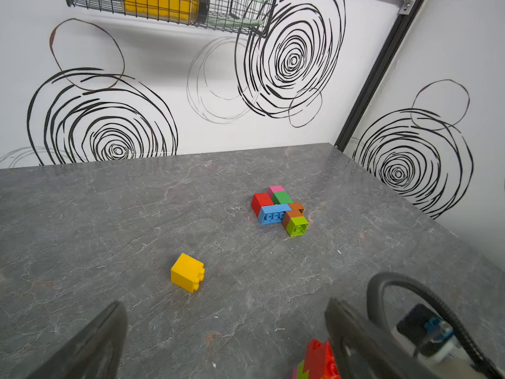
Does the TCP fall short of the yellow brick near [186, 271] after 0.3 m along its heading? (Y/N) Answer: N
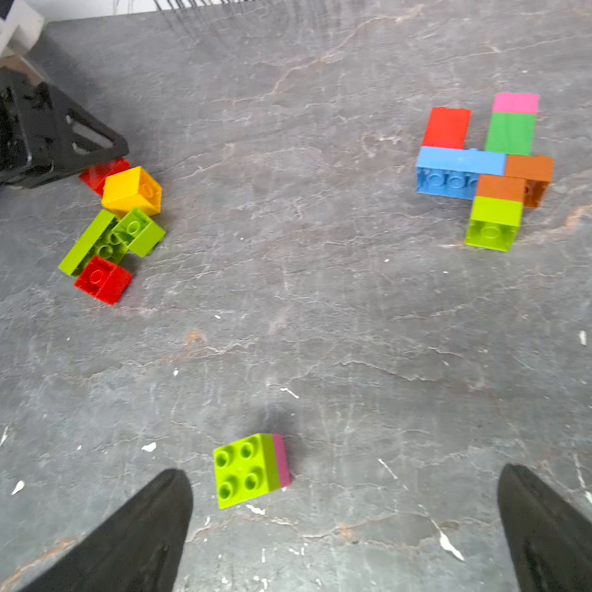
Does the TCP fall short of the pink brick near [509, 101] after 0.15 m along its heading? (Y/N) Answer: Y
